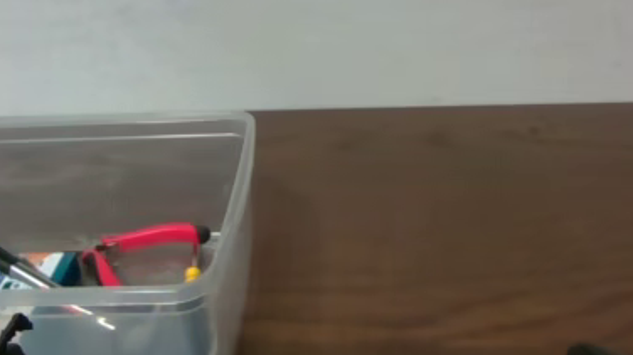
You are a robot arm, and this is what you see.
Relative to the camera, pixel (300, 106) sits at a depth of 62.5 centimetres.
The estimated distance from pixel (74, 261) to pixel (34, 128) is 9.8 centimetres.
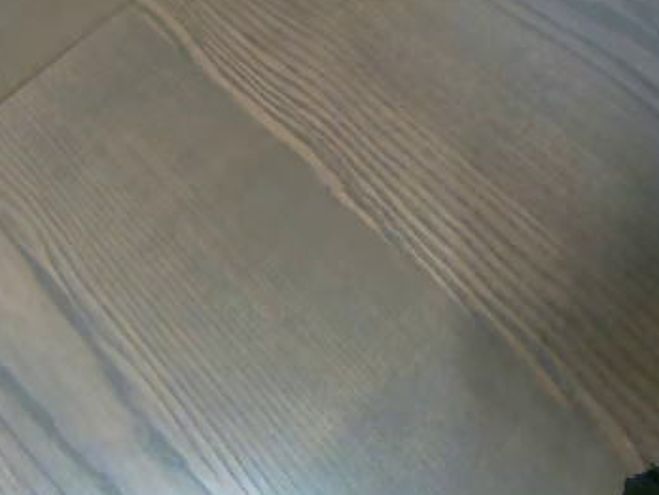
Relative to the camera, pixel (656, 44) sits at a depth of 45.1 centimetres.
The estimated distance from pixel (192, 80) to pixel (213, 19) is 5.8 centimetres.
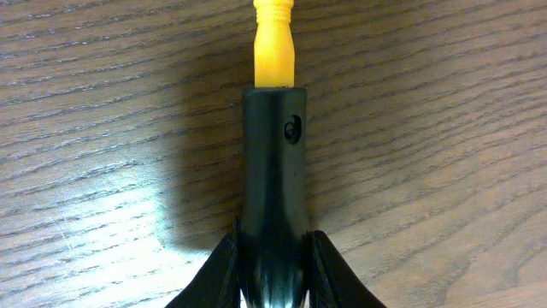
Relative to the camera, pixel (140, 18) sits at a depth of 7.6 centimetres.
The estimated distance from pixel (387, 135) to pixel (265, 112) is 4.8 centimetres.
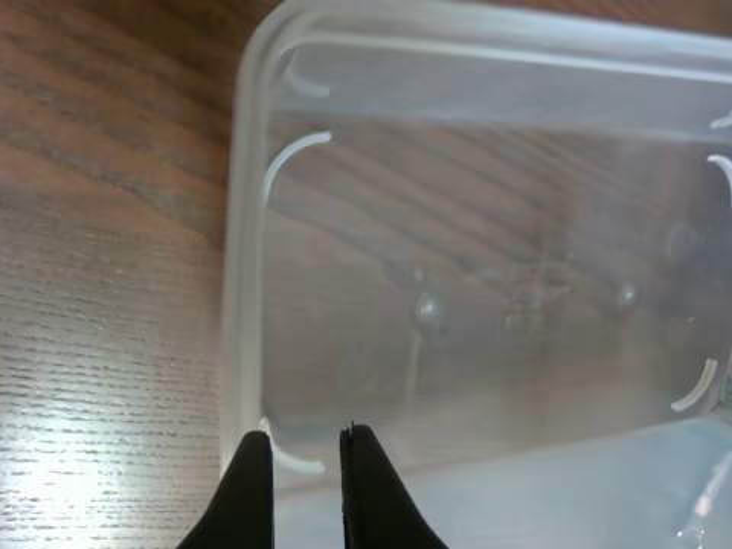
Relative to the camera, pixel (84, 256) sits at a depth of 16.5 centimetres.
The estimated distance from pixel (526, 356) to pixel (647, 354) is 12.0 centimetres.
